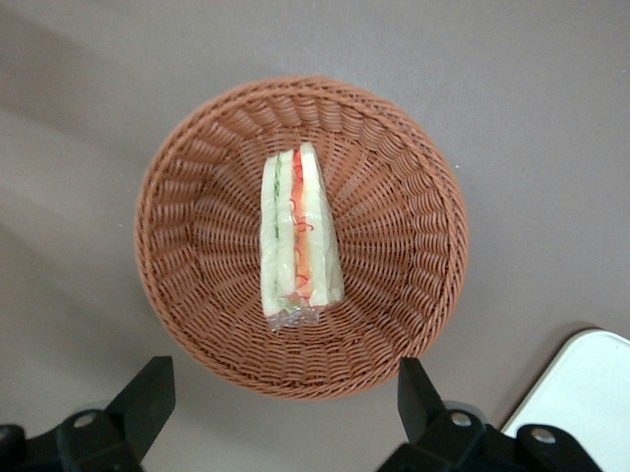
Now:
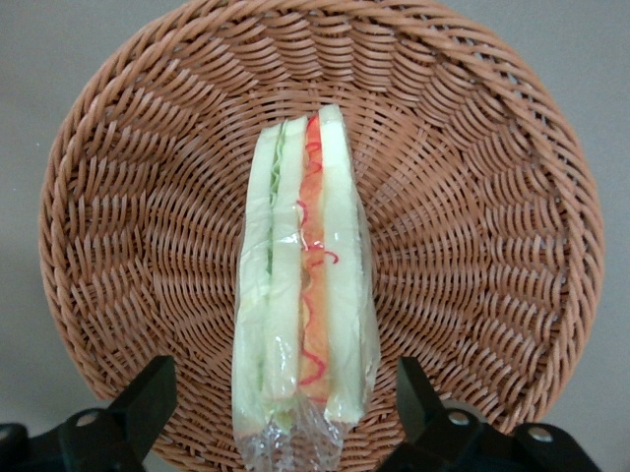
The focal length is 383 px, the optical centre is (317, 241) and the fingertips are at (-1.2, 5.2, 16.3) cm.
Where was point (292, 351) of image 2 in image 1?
[291, 273]
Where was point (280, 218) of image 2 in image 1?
[281, 209]
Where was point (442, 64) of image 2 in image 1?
[367, 119]
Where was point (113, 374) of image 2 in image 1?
[179, 317]
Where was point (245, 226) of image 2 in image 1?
[261, 215]
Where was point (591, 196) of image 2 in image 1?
[454, 187]
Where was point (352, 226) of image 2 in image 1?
[321, 211]
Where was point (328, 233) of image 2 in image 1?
[307, 215]
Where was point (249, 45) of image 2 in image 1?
[258, 112]
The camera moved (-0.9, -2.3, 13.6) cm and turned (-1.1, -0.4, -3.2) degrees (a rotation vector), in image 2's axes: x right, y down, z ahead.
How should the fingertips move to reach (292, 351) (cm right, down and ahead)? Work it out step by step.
Same point in image 1: (291, 273)
Lens distortion: small
Corrected for the turn = (291, 273) rotated by (1.1, 0.4, 3.2) degrees = (292, 264)
Disparity in y = 264 - 351 = -87 px
Pixels from centre = 264 - 241 = 23 px
Depth = (focal length · move down - pixels from centre · move ahead) / disparity = (383 · (-2.3) - 23 · 13.6) / (-87) = (-880.9 - 312.8) / (-87) = -1193.7 / (-87) = 13.7 cm
Right of the camera = (x - centre x) · depth / focal length = (292 - 317) · 13.7 / 383 = -0.9 cm
Down from the camera = (y - centre y) · depth / focal length = (351 - 241) · 13.7 / 383 = 3.9 cm
Offset = (right, down, depth) - fingertips = (-0.9, 3.9, 13.7) - (-1.2, 5.2, 16.3) = (0.3, -1.3, -2.6) cm
Would the fingertips close on that exact spot? maybe
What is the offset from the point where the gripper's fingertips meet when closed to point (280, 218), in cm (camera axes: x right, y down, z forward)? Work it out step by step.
Same point in image 1: (281, 209)
Lens distortion: small, but the parallax is too slight for a reliable depth
Depth by eye ≈ 16.0 cm
Right of the camera = (x - centre x) · depth / focal length = (280 - 317) · 16.0 / 383 = -1.5 cm
Down from the camera = (y - centre y) · depth / focal length = (218 - 241) · 16.0 / 383 = -1.0 cm
Offset = (right, down, depth) - fingertips = (-1.5, -1.0, 16.0) - (-1.2, 5.2, 16.3) = (-0.3, -6.2, -0.3) cm
Would the fingertips close on that exact spot? no
